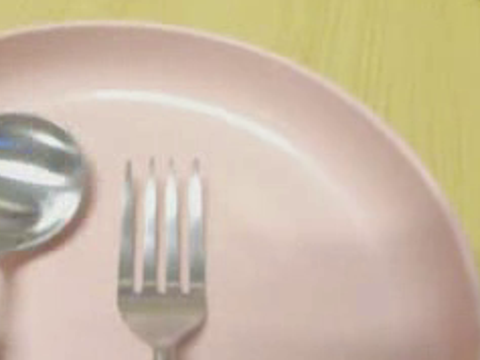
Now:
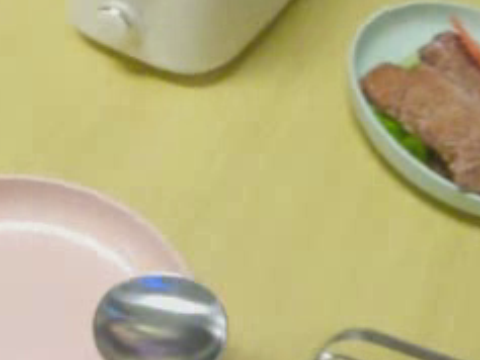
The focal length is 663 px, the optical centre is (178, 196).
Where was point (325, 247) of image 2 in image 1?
[470, 85]
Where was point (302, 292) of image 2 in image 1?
[473, 137]
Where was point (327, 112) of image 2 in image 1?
out of view
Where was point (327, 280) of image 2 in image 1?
out of view
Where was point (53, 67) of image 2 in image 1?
out of view
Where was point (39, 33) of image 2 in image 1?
out of view
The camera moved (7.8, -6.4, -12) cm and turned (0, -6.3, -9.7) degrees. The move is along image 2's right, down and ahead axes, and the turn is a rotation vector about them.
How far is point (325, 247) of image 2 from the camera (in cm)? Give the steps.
Match in image 1: (470, 85)
Lens distortion: too large to triangulate
Depth ≈ 36.6 cm
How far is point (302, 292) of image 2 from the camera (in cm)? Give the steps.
Match in image 1: (473, 137)
Lens distortion: too large to triangulate
Depth ≈ 34.8 cm
